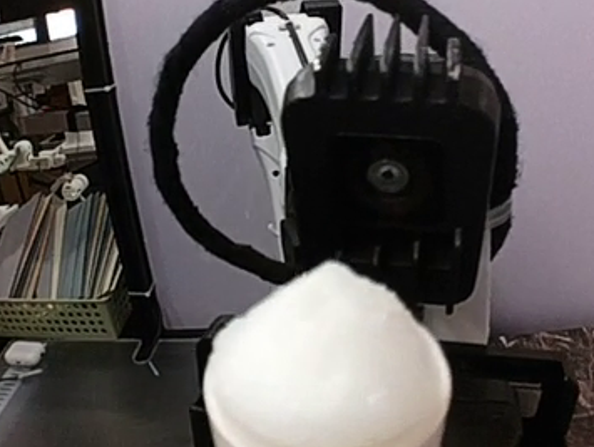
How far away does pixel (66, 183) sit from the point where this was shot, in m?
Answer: Around 1.077 m.
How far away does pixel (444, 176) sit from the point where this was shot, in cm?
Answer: Around 9.3 cm.
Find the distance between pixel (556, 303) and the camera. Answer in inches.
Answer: Around 29.7 in.
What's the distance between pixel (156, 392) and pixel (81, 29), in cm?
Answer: Around 45.2 cm.
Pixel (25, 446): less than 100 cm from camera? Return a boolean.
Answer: True
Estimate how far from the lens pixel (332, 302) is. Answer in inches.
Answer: Around 1.9 in.
